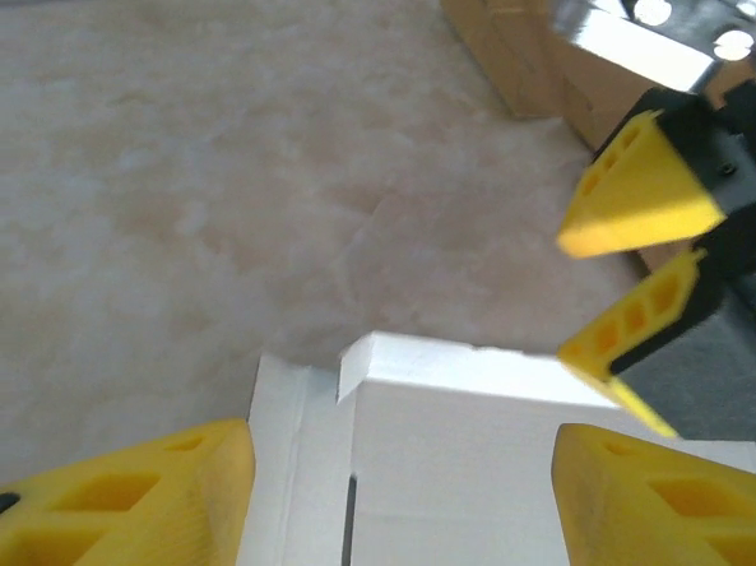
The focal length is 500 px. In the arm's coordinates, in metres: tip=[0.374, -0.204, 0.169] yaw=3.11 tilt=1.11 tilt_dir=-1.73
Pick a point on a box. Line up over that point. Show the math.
Box: at (403, 458)
Where the gripper would land: (308, 548)
Error right in the picture ≈ 0.041 m
Error up in the picture ≈ 0.040 m
Picture right, in the arm's axes = (cos(yaw), sin(yaw)) = (cos(3.11), sin(3.11)) = (-1.000, 0.032)
Picture up, in the arm's axes = (-sin(yaw), cos(yaw)) = (-0.032, -1.000)
Move = error right * picture right + error up * picture up = 0.041 * (-1.000, 0.032) + 0.040 * (-0.032, -1.000) = (-0.042, -0.039) m
Goal = tip + move = (0.374, -0.204) + (-0.042, -0.039) = (0.332, -0.243) m
Distance to move = sqrt((-0.042)^2 + (-0.039)^2) = 0.057 m
Lined up before moving (within 0.02 m)? 0.057 >= 0.02, so no
